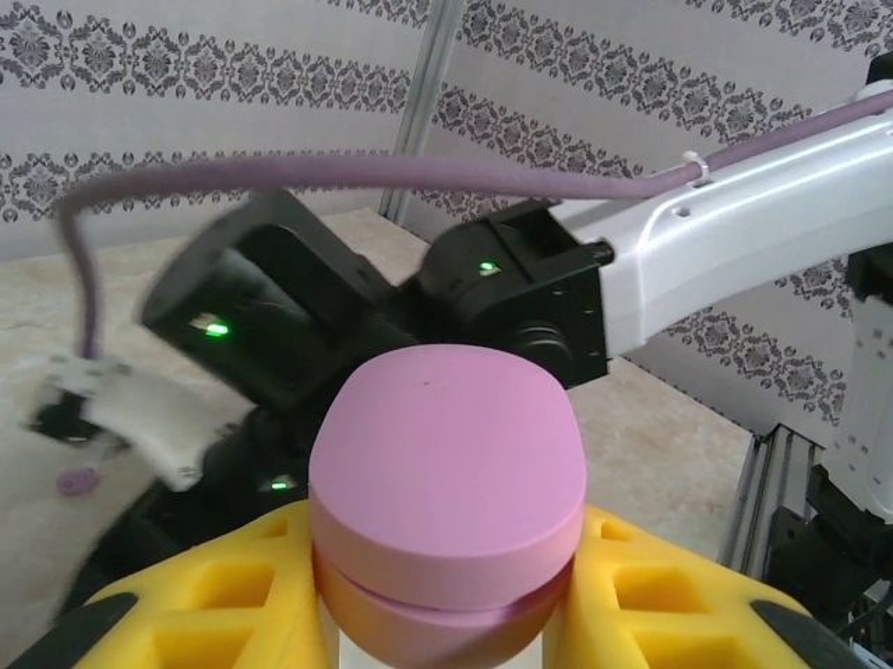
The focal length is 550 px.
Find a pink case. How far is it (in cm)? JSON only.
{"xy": [447, 474], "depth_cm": 7.1}
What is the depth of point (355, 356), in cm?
20.7
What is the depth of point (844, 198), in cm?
21.8
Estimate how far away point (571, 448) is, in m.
0.077
